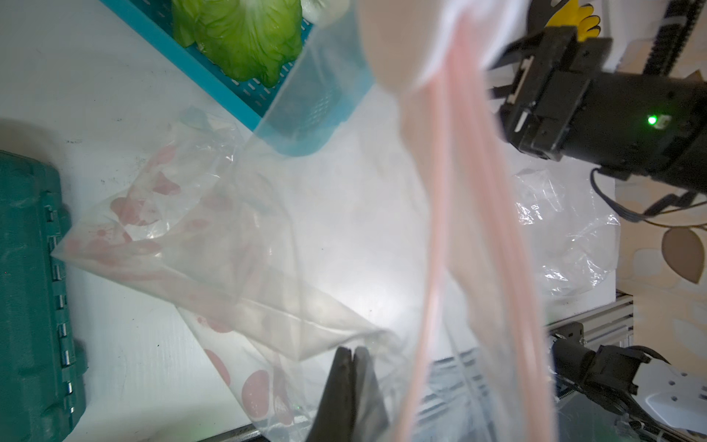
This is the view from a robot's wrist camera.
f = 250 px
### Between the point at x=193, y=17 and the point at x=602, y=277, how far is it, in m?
0.831

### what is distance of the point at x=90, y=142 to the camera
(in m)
0.246

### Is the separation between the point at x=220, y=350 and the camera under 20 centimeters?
No

